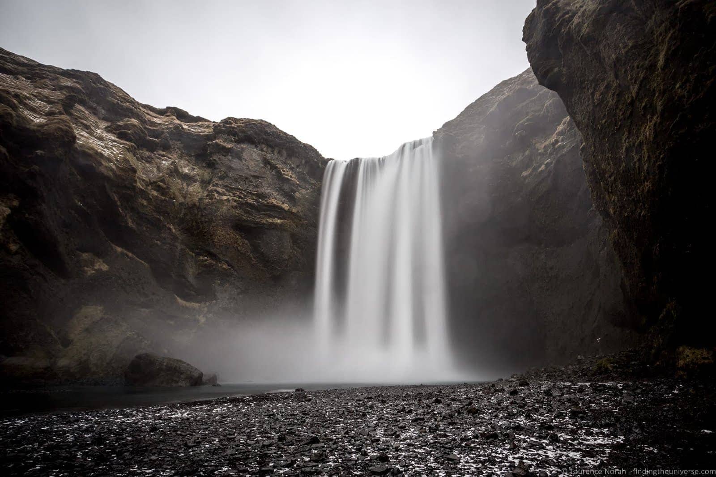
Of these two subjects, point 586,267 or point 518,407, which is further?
point 586,267

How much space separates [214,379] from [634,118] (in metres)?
25.7

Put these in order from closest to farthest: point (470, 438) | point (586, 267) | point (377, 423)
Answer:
point (470, 438) → point (377, 423) → point (586, 267)

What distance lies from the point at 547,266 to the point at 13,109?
3916 cm

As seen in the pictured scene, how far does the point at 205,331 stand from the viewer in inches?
1054

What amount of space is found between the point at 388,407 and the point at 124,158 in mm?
30287

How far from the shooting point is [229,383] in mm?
23266

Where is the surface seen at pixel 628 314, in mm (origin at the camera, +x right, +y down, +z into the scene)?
(13697, 3863, 16156)

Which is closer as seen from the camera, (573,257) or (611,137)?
(611,137)

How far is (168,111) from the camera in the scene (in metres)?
38.7

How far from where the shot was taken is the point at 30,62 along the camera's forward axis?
28859 mm

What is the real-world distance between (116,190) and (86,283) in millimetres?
7827

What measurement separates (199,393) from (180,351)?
1136 centimetres

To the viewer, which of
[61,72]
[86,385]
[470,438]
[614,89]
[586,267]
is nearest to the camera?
[470,438]

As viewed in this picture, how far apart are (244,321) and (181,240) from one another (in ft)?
30.2

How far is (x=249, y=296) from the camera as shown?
101ft

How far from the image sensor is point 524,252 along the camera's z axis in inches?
1038

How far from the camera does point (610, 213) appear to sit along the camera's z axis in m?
13.6

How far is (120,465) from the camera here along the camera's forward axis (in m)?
4.88

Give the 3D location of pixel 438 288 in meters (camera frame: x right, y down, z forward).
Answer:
(7.92, 4.94, 31.30)

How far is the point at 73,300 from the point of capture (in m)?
21.3

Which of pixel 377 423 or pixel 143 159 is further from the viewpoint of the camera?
pixel 143 159

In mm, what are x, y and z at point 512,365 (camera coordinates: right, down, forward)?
(12636, 10369, 26078)
